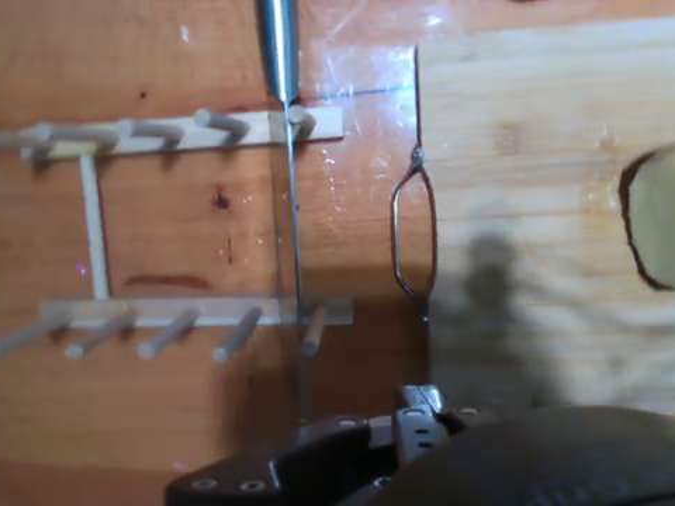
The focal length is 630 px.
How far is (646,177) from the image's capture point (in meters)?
0.368

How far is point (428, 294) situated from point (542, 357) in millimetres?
82

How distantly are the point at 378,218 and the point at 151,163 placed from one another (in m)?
0.158

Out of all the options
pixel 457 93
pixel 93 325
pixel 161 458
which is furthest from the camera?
pixel 161 458

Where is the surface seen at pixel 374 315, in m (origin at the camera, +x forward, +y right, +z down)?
(0.432, 0.025, 0.042)

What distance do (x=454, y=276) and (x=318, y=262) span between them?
9.0cm

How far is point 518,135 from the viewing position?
39.7cm

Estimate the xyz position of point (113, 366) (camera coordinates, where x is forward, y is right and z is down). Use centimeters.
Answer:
(44.4, -15.9, 8.0)

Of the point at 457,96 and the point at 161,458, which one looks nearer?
the point at 457,96

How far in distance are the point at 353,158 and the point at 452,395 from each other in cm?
16.9

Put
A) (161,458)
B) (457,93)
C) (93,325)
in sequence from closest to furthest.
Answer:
1. (457,93)
2. (93,325)
3. (161,458)

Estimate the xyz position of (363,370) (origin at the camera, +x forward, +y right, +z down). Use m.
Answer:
(0.437, 0.018, 0.081)

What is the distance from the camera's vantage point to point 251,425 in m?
0.445

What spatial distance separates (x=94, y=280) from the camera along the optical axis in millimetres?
432

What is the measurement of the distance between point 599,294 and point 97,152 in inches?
13.38

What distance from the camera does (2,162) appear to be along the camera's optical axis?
1.409 feet

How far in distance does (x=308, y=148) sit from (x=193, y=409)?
7.87 inches

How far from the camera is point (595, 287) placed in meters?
0.407

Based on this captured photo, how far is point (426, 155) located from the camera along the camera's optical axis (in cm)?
40.1

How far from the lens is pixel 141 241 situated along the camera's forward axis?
432 millimetres

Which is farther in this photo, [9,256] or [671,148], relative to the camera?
[9,256]

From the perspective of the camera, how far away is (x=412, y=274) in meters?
0.427

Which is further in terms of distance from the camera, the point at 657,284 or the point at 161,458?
the point at 161,458
